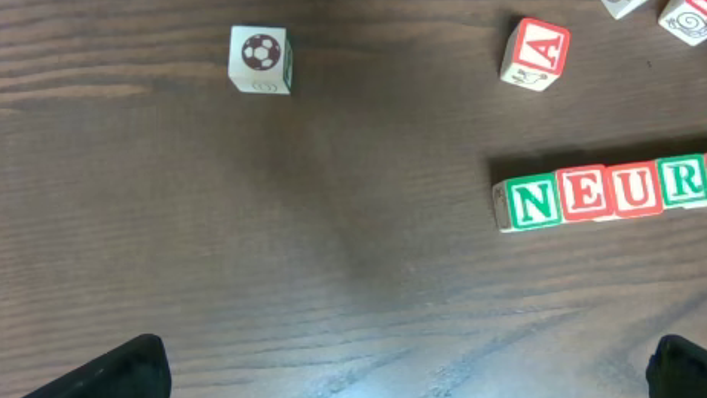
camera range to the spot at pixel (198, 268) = 29.9 cm.
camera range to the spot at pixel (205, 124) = 30.7 cm.
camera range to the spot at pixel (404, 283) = 29.5 cm.
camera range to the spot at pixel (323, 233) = 29.9 cm.
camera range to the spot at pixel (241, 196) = 30.3 cm.
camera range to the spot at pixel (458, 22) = 30.9 cm.
